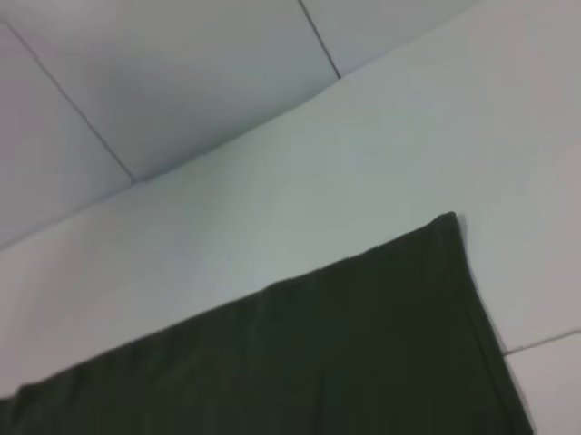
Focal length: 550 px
- What distance separates the cloth at 363,344 from the camera in cm? No need to be exact. Leave out the unit.
= 38
- camera to pixel 135,107 distance pls
[cm] No need to be exact. Leave out the unit.
= 85
- what is distance of pixel 478,227 to the camera
[cm] No need to be exact. Leave out the unit.
= 42
- What's the depth of pixel 300,296 in this frame in cm? No need to be exact. Leave out the unit.
= 47
- Where along the depth axis is pixel 563,22, counting from the camera in cm? No need to be exact. Leave out the unit.
= 62
- How far back from the lens is pixel 398,39 in cm? No need to be exact. Leave out the unit.
= 76
- What's the distance to pixel 407,165 from the camera position in cm? No need to be exact. Leave out the unit.
= 55
- Find the depth of pixel 426,386. [cm] No need to be exact. Leave out the unit.
= 33
